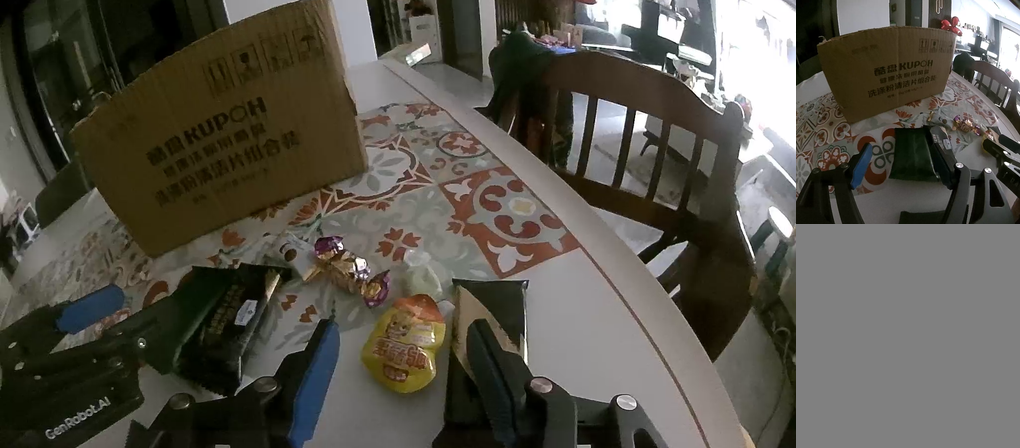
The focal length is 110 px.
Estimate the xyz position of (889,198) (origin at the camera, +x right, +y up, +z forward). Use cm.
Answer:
(-2.2, -11.1, 10.1)

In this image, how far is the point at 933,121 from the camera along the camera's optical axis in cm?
18.8

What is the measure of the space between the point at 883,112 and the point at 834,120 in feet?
0.359

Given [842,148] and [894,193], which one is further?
[842,148]

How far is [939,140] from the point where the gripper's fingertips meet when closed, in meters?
0.060

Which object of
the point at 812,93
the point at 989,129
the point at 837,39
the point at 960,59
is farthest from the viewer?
the point at 960,59

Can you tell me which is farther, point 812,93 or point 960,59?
point 960,59

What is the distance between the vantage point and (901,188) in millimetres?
113

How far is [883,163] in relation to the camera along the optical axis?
136 millimetres

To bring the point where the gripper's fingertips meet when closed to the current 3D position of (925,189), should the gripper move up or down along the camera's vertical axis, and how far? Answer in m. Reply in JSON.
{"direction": "down", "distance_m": 0.061}

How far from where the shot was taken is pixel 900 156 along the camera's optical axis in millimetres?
125

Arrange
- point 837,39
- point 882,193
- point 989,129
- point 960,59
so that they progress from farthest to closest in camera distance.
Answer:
point 960,59 → point 989,129 → point 882,193 → point 837,39

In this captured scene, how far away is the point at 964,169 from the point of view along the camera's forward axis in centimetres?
6.4

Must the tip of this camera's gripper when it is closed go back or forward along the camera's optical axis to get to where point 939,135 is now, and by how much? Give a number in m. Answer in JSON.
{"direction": "forward", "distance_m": 0.029}

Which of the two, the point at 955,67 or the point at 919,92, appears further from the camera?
the point at 955,67

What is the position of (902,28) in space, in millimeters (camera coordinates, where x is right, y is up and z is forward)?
(-4, 110, 106)

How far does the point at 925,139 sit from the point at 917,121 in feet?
0.169

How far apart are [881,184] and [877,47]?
17.8 cm

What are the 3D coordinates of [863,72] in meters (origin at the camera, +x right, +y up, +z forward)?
(-0.058, 0.053, 0.127)

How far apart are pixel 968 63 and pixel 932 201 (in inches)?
19.12

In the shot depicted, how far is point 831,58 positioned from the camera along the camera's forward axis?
89mm

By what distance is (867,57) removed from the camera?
115 mm

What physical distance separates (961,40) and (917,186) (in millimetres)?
3389

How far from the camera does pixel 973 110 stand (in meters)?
0.222

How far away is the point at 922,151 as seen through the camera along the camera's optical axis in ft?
0.426

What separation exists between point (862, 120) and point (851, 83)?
0.274 ft

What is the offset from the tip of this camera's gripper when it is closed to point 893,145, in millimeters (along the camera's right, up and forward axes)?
(-13, -11, 30)
